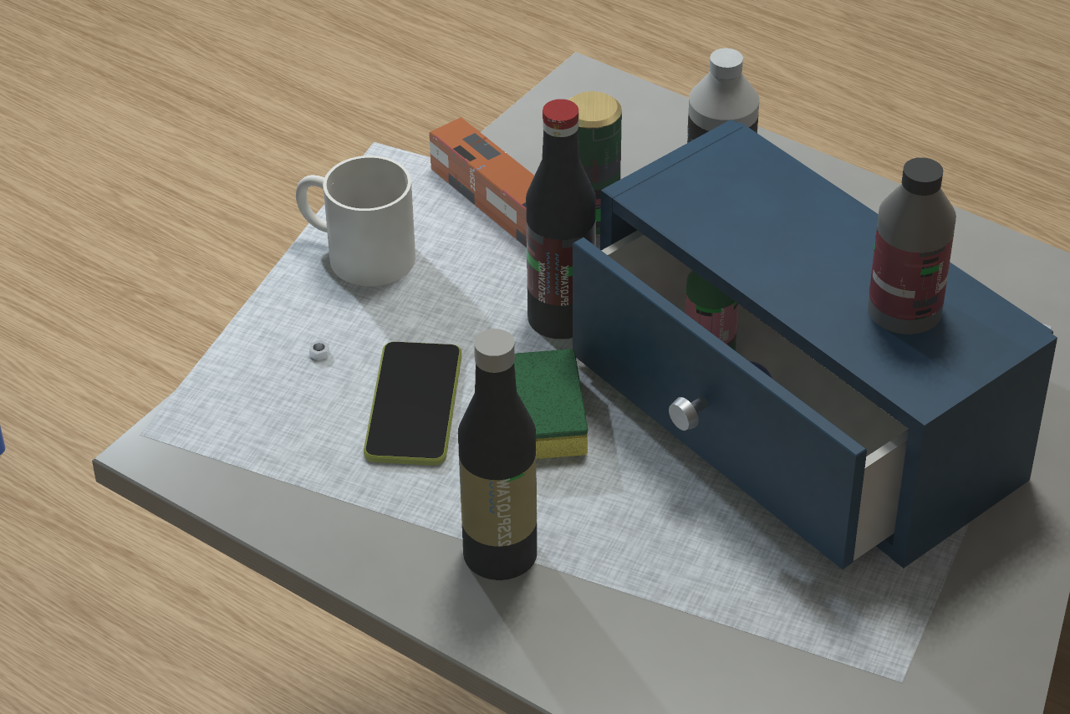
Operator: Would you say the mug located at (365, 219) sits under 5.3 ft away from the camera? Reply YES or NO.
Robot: NO
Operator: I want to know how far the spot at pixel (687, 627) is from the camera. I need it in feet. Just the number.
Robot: 6.0
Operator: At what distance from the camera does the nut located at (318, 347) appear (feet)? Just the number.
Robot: 6.8
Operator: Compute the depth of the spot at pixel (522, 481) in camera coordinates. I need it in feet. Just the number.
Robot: 5.9
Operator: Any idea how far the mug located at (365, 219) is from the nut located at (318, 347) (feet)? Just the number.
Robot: 0.4
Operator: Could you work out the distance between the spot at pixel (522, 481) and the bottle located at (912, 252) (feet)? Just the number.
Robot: 1.1
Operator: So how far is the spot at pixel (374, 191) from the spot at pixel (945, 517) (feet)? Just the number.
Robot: 2.0
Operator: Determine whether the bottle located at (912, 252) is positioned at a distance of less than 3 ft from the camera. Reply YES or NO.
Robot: NO
